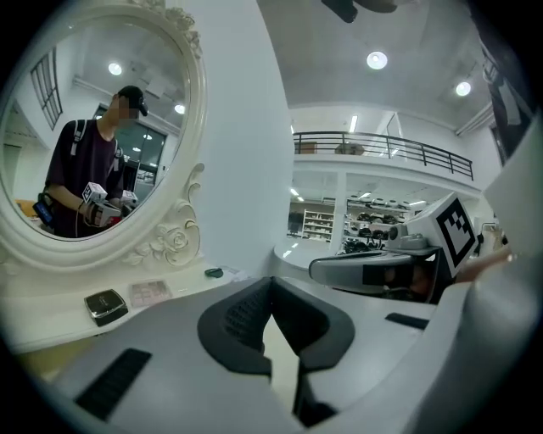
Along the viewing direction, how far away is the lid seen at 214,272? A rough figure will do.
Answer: ~340 mm
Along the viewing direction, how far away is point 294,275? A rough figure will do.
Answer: ~849 mm
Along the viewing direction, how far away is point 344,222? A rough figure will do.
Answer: ~3281 mm
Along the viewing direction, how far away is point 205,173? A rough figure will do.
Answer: ~392 mm
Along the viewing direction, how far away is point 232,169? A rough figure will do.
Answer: ~525 mm
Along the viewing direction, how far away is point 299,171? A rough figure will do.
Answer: ~3744 mm
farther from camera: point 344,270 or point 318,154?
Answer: point 318,154
